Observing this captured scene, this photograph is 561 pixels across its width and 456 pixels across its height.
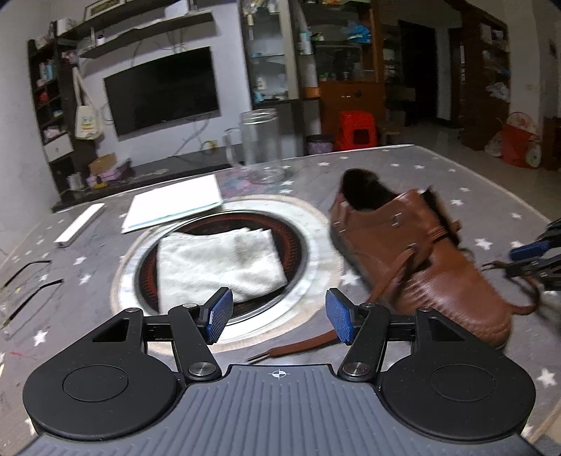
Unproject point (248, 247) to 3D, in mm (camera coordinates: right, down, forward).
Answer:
(-35, 20, 305)

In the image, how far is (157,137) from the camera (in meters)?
2.153

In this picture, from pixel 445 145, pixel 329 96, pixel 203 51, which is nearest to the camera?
pixel 203 51

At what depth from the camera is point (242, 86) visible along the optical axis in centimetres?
206.1

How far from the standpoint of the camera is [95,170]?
75.09 inches

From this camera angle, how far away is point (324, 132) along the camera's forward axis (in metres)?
2.300

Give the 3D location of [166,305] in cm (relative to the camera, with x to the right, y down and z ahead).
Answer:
(-11.9, 8.0, 25.1)

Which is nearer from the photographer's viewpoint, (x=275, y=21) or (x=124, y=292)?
(x=124, y=292)

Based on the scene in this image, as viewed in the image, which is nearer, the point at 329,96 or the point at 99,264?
the point at 99,264

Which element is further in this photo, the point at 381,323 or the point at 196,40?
the point at 196,40

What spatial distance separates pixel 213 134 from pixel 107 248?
210.9 centimetres

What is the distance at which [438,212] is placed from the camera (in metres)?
0.208

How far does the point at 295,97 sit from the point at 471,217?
1819 mm

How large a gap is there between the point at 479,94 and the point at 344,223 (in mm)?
3905

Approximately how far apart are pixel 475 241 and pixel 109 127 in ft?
8.938

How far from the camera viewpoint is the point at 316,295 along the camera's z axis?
0.839ft

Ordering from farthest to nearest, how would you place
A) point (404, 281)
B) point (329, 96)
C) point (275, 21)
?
point (329, 96) > point (275, 21) > point (404, 281)

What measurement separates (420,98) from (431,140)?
152.5cm

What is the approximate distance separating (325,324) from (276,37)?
7.022 feet

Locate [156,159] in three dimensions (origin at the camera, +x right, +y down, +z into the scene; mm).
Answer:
(-1180, -683, 2259)

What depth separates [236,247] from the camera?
309 mm

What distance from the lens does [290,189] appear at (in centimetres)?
47.5

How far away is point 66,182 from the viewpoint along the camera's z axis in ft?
6.266
